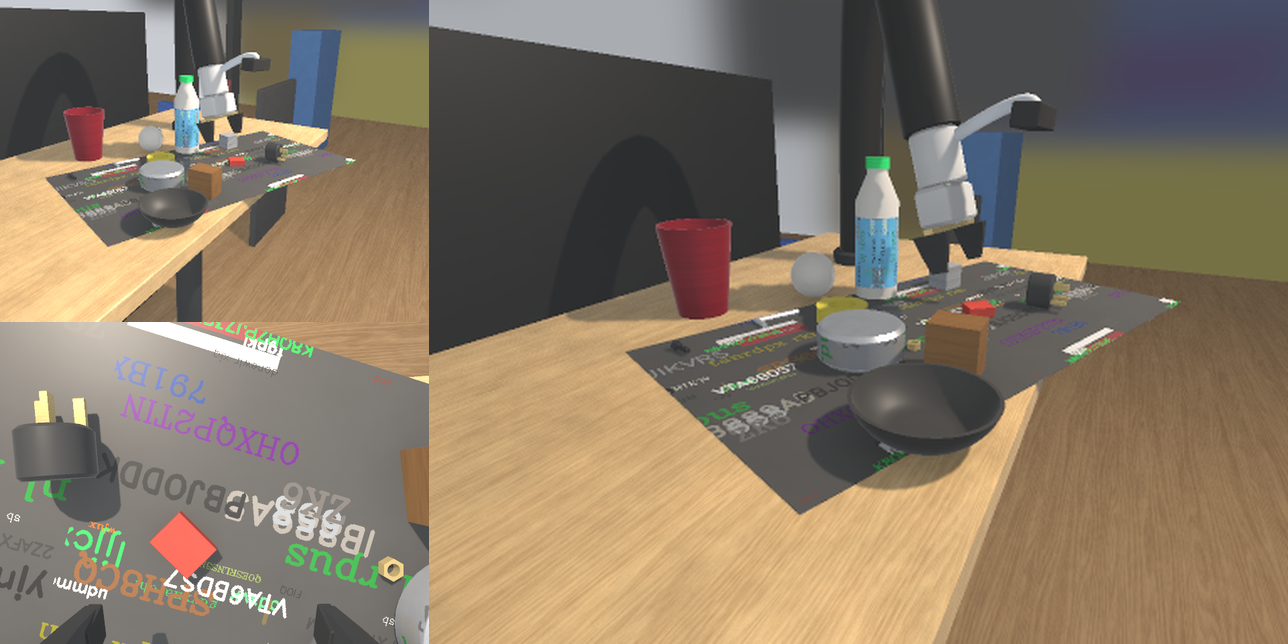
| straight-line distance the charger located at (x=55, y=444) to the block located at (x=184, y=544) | 8.9 centimeters |
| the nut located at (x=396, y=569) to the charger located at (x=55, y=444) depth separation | 5.0 centimeters |
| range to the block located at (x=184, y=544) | 19.3 centimeters |
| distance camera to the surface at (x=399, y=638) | 20.5 centimeters |
